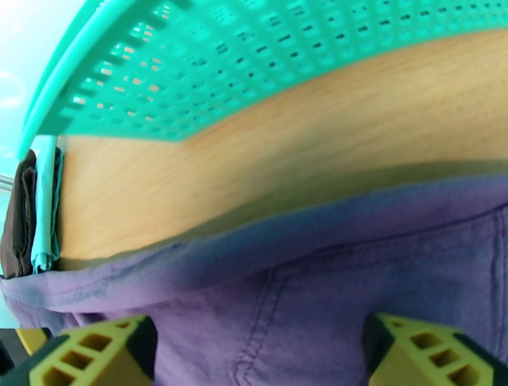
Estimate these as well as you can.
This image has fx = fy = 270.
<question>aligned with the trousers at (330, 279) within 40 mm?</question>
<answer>Yes</answer>
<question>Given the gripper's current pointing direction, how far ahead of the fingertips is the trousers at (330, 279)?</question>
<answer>0.021 m from the fingertips.</answer>
